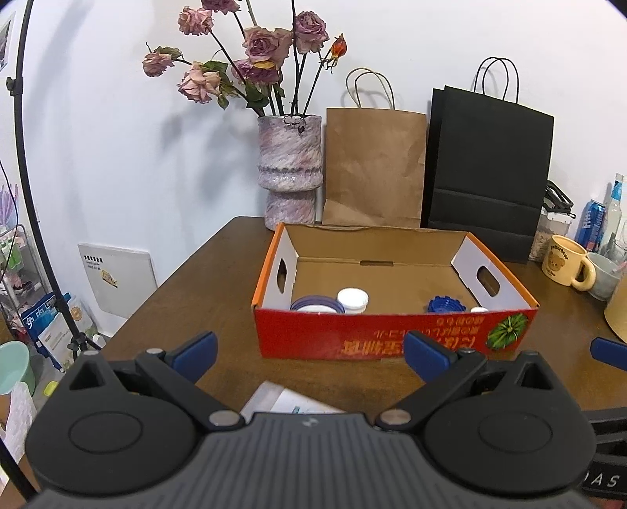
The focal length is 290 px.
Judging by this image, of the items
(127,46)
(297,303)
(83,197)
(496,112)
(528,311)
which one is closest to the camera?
(528,311)

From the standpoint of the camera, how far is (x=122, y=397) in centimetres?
5.7

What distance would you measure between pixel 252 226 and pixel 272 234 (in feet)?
0.22

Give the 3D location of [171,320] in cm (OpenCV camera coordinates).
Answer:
(-18.5, 7.8, 35.1)

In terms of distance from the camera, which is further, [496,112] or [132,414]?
[496,112]

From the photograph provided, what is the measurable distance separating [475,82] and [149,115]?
0.82m

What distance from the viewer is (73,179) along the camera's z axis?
0.78 m

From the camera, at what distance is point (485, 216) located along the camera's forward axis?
503mm

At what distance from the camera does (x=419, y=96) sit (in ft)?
1.71

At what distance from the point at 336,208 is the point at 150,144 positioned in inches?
21.54

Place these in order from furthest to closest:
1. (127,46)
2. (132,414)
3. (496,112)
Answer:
(127,46) > (496,112) > (132,414)

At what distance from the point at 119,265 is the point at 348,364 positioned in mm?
950

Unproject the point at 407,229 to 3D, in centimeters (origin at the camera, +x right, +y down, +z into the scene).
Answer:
(16.1, -5.4, 46.8)

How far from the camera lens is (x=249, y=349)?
1.038 ft

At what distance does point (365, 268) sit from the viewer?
0.48m

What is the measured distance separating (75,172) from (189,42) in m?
0.63

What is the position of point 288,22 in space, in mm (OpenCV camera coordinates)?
(-50, -530, 485)

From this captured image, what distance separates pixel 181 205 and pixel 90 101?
513 mm

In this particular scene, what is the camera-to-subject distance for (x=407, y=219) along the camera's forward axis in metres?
0.57

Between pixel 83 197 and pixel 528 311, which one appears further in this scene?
pixel 83 197

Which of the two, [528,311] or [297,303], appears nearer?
[528,311]

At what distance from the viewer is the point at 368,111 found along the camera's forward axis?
20.43 inches

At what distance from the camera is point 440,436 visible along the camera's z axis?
0.05m
